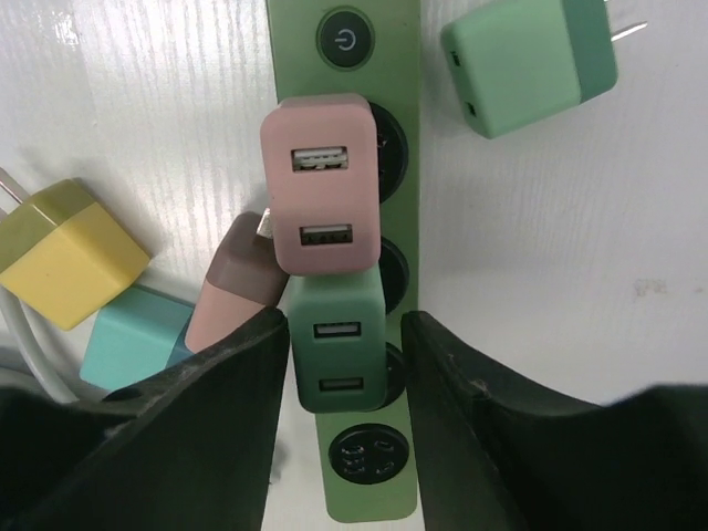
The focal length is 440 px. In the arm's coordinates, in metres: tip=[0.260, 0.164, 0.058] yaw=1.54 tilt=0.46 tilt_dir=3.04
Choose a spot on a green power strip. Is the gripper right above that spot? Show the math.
Green power strip: pixel (357, 47)
Spot straight below the gripper: (343, 316)
Offset right in the image: about 0.004 m
Offset up in the image: about 0.084 m
Image right, in the arm's axes = (cos(yaw), sin(yaw)) = (cos(1.54), sin(1.54)) = (0.031, 1.000)
Image up, in the arm's axes = (-sin(yaw), cos(yaw)) = (-1.000, 0.031)
Move = offset right * image right + offset up * image up = 0.004 * (0.031, 1.000) + 0.084 * (-1.000, 0.031) = (-0.084, 0.007) m
Goal = tip + move = (0.260, 0.164) + (-0.084, 0.007) = (0.176, 0.171) m
Distance to move = sqrt((-0.084)^2 + 0.007^2) = 0.084 m
Lined up (within 0.02 m)? 0.084 >= 0.02, so no
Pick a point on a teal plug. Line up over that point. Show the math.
Teal plug: pixel (335, 310)
Spot straight below the gripper: (343, 316)
Offset right in the image: about -0.003 m
Offset up in the image: about 0.022 m
Image right, in the arm's axes = (cos(yaw), sin(yaw)) = (cos(1.54), sin(1.54)) = (0.031, 1.000)
Image up, in the arm's axes = (-sin(yaw), cos(yaw)) = (-1.000, 0.031)
Move = offset right * image right + offset up * image up = -0.003 * (0.031, 1.000) + 0.022 * (-1.000, 0.031) = (-0.022, -0.002) m
Goal = tip + move = (0.260, 0.164) + (-0.022, -0.002) = (0.238, 0.162) m
Distance to move = sqrt((-0.022)^2 + (-0.002)^2) = 0.022 m
Lined up before the move (within 0.02 m)? 0.022 >= 0.02, so no
